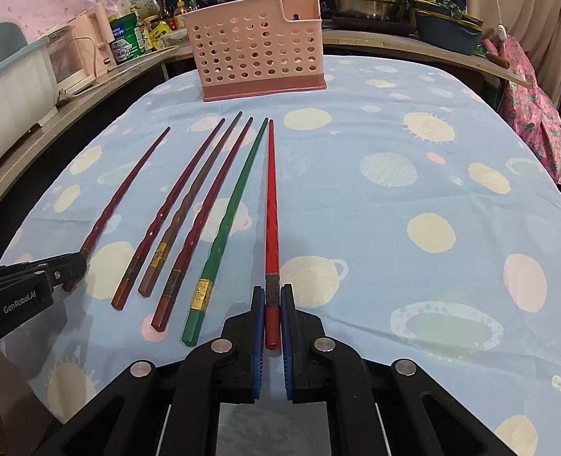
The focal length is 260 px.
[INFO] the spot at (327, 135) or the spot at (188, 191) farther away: spot at (327, 135)
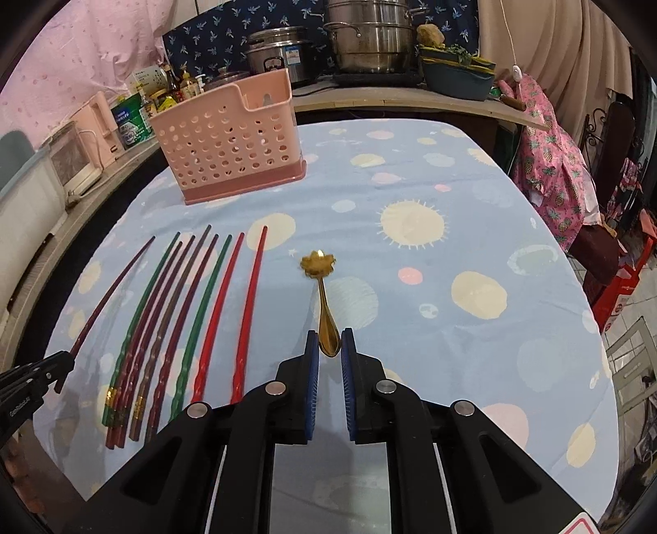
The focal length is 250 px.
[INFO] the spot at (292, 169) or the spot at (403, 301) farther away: spot at (292, 169)
